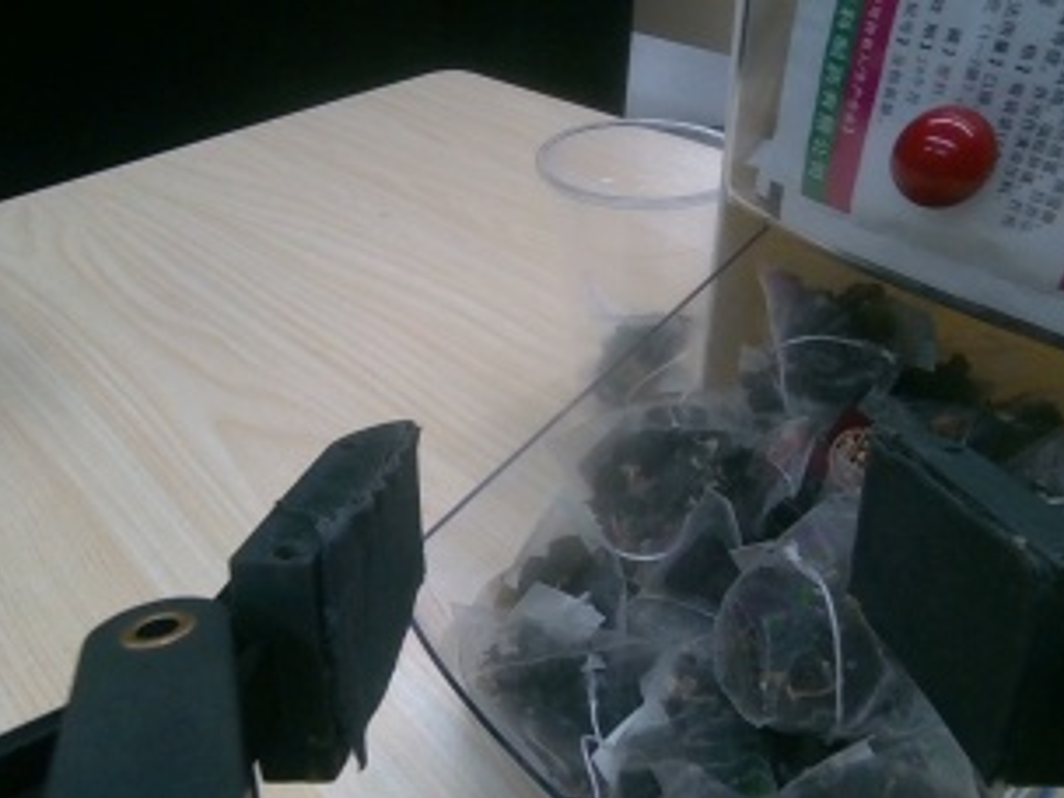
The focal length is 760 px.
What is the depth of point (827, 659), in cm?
14.3
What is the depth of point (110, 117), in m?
0.739
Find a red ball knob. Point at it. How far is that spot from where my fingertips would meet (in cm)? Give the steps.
Where the fingertips would meet: pixel (629, 464), depth ~ 11.2 cm
Red ball knob: pixel (943, 155), depth ~ 13.3 cm
Forward = object depth - fingertip depth = 13.3 - 11.2 = 2.1 cm
Right of the fingertips ~ 5.7 cm
Down from the fingertips ~ -5.3 cm
Distance = sqrt(forward**2 + right**2 + down**2) = sqrt(2.1**2 + 5.7**2 + (-5.3)**2) = 8.1 cm
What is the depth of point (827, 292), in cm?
20.5
